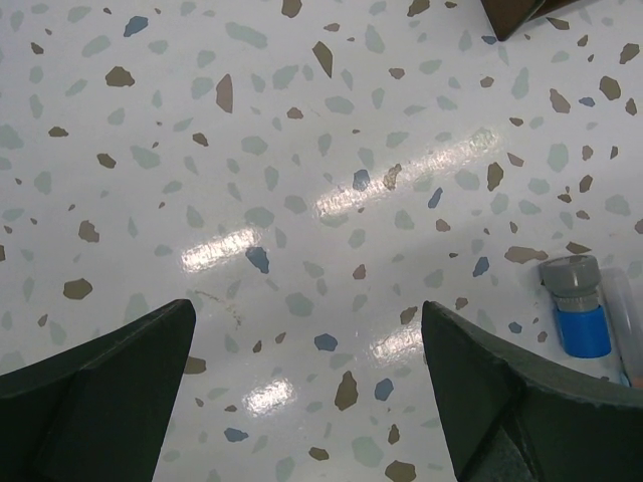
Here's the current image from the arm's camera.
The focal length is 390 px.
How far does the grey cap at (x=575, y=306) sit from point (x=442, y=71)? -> Looks like 18.7 cm.
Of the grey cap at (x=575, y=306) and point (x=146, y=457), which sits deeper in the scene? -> The grey cap at (x=575, y=306) lies farther out.
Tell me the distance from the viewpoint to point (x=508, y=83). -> Close to 28.2 cm.
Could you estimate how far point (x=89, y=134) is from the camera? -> Point (x=89, y=134) sits about 26.6 cm away.
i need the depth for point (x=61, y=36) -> Estimated at 26.8 cm.
